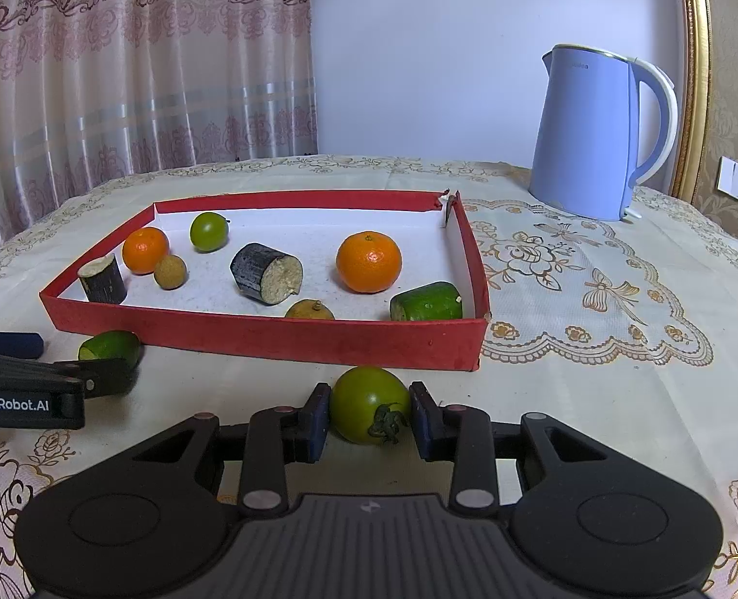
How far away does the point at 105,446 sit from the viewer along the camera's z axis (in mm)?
132

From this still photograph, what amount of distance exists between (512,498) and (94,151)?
1.076 meters

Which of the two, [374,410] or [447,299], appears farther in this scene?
[447,299]

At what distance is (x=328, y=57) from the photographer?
3.507 ft

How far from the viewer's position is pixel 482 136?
3.164ft

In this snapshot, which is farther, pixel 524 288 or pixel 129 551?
pixel 524 288

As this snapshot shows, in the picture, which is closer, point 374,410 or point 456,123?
point 374,410

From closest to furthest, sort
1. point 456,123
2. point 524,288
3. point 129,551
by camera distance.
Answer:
point 129,551 < point 524,288 < point 456,123

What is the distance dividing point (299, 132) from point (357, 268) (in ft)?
3.988

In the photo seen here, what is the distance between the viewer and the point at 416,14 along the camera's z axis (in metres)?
0.847

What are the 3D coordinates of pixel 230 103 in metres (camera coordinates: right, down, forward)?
(-0.434, -0.619, 0.964)

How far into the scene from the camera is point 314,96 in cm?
118.0

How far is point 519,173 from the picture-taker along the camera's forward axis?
53.9 centimetres

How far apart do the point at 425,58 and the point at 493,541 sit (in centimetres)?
117.6

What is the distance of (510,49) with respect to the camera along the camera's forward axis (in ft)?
2.556

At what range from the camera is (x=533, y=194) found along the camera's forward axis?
444 millimetres

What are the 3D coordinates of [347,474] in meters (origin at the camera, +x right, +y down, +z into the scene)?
(-0.009, 0.070, 0.133)

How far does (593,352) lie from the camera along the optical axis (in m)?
0.190

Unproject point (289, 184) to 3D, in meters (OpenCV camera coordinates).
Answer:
(-0.109, -0.157, 0.471)

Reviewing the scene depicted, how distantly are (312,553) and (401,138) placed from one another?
1201 millimetres

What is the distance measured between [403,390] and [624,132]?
437mm

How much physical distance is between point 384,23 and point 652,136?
864mm

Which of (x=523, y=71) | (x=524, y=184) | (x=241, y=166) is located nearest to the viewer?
(x=524, y=184)
